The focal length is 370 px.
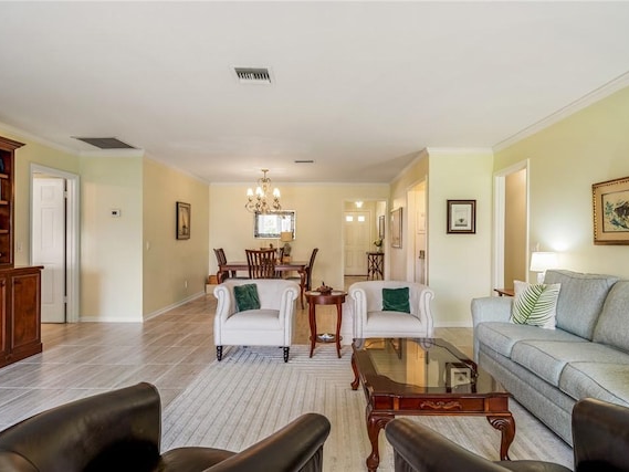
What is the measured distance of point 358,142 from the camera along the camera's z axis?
475 cm

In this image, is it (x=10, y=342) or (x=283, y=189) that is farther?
(x=283, y=189)

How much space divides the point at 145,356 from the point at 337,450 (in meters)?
2.58

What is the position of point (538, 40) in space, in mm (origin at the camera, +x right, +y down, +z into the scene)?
(1388, -1209, 2256)

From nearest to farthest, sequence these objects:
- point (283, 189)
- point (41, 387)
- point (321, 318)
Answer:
point (41, 387) → point (321, 318) → point (283, 189)

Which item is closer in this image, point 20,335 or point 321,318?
point 20,335

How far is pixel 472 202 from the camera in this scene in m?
5.07

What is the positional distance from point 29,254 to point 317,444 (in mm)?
4896

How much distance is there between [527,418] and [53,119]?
16.7ft

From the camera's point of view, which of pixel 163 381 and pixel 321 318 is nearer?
pixel 163 381

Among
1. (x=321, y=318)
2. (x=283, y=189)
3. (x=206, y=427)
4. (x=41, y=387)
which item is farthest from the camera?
(x=283, y=189)

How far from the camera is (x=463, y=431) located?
2.37m

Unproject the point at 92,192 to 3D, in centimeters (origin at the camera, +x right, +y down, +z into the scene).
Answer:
(-326, -63, 554)

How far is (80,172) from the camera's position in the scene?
554 centimetres

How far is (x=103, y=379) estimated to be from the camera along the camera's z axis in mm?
3277

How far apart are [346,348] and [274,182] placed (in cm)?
490

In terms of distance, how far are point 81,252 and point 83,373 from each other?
2624mm

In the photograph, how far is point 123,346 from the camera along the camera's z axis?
427 centimetres

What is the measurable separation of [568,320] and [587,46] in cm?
196

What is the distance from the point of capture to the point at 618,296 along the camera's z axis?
8.12 ft

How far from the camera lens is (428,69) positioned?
2663mm

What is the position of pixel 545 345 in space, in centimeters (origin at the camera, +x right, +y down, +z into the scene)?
(156, 74, 246)

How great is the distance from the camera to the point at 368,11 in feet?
6.53
